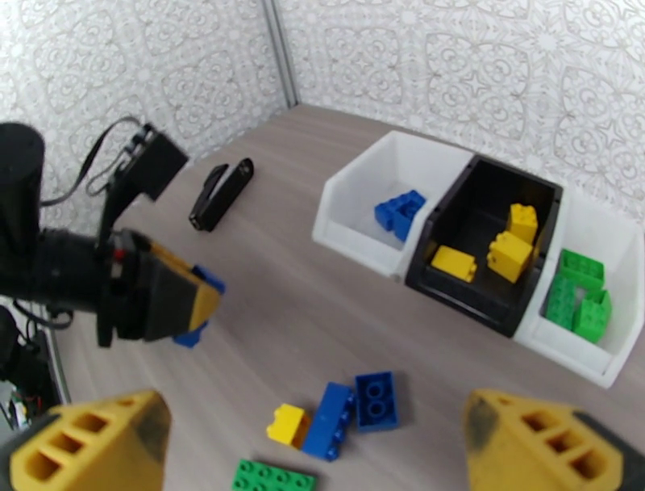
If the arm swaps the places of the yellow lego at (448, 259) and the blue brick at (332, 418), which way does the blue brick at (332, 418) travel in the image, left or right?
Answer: Right
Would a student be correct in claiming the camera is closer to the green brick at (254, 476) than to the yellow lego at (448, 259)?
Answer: Yes
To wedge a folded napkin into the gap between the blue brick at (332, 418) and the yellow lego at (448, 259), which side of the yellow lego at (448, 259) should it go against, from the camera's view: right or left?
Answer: Left
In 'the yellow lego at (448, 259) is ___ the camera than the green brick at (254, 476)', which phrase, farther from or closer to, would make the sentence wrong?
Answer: Closer to
